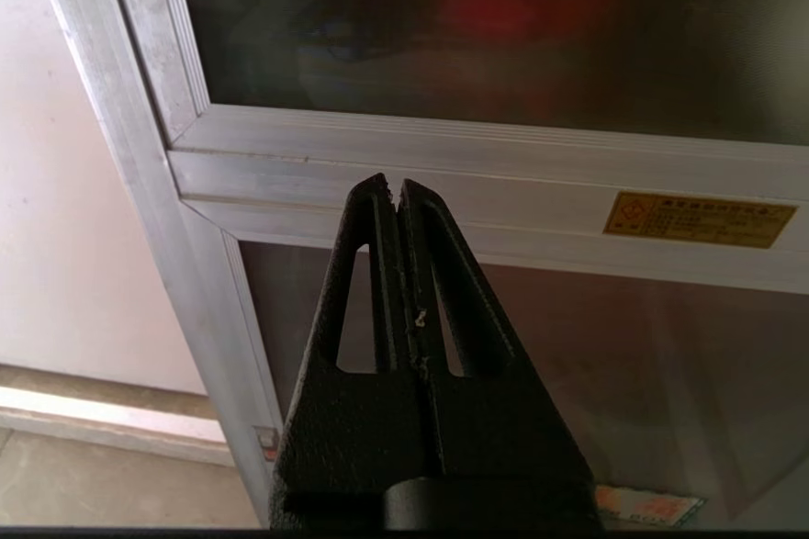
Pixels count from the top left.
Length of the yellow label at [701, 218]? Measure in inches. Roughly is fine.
4 inches
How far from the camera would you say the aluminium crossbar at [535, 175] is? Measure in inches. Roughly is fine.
13 inches
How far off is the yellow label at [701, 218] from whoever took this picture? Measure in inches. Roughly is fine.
13 inches
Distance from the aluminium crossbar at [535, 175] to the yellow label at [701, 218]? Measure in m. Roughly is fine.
0.09 meters
